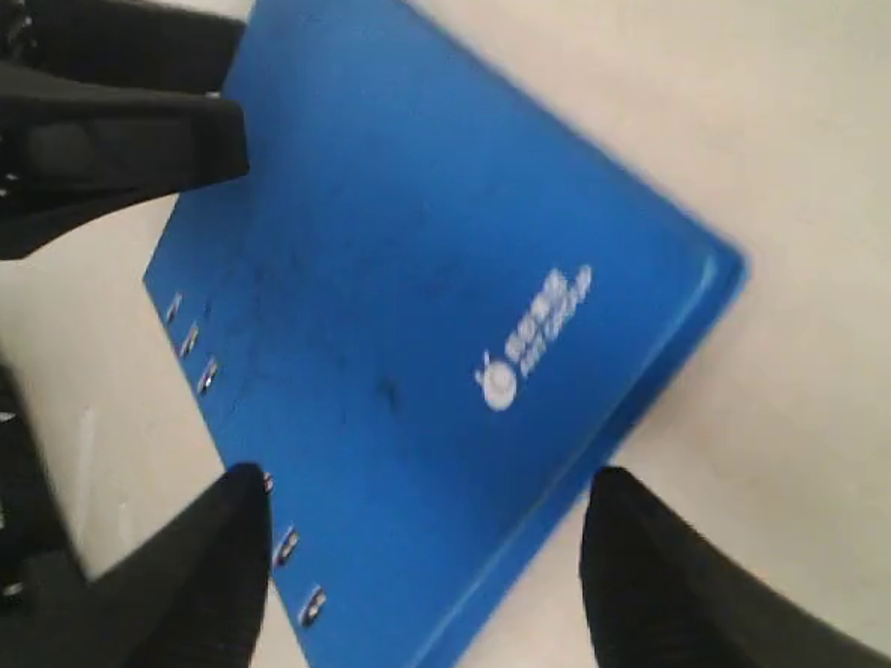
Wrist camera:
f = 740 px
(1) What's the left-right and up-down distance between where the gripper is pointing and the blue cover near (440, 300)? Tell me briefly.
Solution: About 0.004 meters to the right and 0.017 meters up.
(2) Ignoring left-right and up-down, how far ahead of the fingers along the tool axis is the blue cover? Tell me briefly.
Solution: Approx. 0.058 meters.
